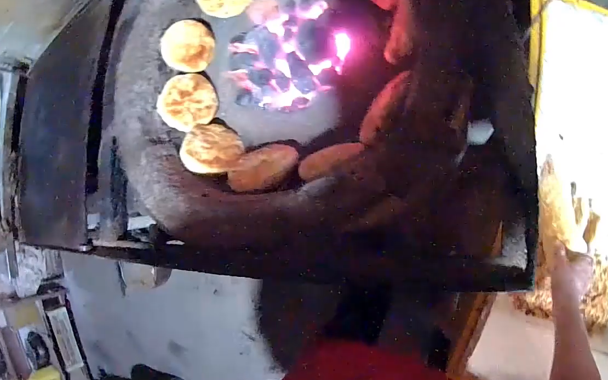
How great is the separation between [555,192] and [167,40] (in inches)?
29.11

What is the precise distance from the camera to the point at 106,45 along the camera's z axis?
0.544m

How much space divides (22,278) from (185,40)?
2046mm

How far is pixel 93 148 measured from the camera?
52.6 centimetres

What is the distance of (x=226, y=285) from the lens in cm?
123.7

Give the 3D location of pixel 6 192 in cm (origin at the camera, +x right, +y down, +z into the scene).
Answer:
(-94.3, -2.4, 75.8)

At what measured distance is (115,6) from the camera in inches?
21.66

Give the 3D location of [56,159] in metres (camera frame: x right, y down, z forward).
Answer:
(-0.550, -0.085, 0.601)

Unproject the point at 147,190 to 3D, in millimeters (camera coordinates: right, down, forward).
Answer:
(-224, -4, 448)

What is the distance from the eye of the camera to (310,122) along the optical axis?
0.508m

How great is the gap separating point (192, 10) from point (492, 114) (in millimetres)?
553

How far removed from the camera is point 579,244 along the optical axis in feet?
1.390

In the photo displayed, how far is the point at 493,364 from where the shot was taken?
16.27 inches

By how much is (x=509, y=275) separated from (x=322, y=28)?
16.66 inches

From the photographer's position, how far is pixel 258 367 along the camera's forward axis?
4.154 feet

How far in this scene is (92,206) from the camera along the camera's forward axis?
0.520 m
